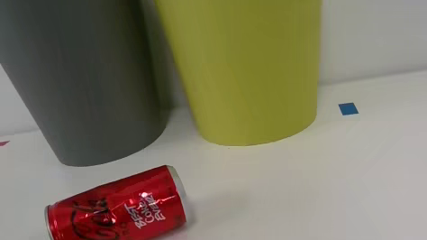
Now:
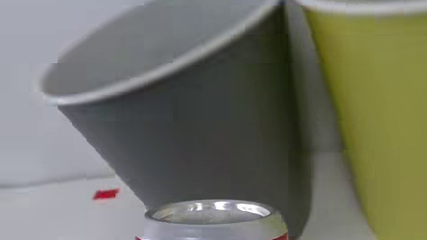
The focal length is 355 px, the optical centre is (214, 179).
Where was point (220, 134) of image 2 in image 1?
[69, 6]
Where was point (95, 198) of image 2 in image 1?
out of view
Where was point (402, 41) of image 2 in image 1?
out of view
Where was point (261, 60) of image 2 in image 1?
out of view
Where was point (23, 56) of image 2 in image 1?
out of view
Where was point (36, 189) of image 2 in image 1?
out of view
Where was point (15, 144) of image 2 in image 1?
out of view
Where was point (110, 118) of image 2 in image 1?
out of view
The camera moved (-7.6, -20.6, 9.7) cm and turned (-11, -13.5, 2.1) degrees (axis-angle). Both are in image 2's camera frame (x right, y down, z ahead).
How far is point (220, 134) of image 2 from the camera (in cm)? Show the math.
Same point in image 1: (69, 6)
Lens distortion: small
Without the rotation = (69, 6) rotated by (11, 13.5, -2.1) degrees = (141, -67)
Shift in y = -67 - 134 = -201 px
Pixels from centre = -67 - 179 = -246 px
Depth = (focal length · move down - pixels from centre · move ahead) / shift = (355 · (-20.6) - (-246) · 9.7) / (-201) = (-7313 - (-2386.2)) / (-201) = -4926.8 / (-201) = 24.5 cm
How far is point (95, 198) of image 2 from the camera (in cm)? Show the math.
Same point in image 1: out of view, so can't triangulate
Depth by eye ≈ 58.0 cm
